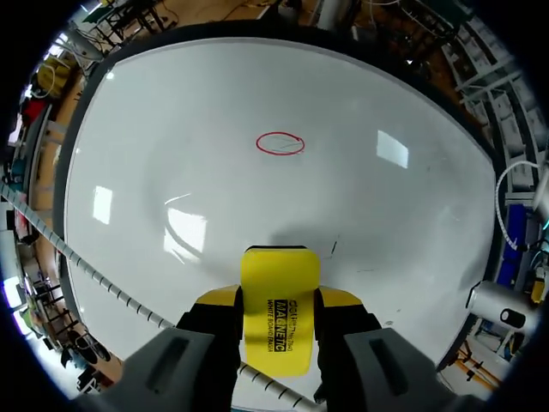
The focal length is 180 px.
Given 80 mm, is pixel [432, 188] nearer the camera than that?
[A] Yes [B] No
B
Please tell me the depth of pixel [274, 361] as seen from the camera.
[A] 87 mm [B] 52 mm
A
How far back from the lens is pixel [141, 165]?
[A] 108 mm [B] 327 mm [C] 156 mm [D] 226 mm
C
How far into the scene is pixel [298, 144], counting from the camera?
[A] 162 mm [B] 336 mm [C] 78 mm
A
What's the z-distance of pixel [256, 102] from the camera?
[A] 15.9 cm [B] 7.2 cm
A
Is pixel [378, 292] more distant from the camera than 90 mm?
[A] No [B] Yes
B
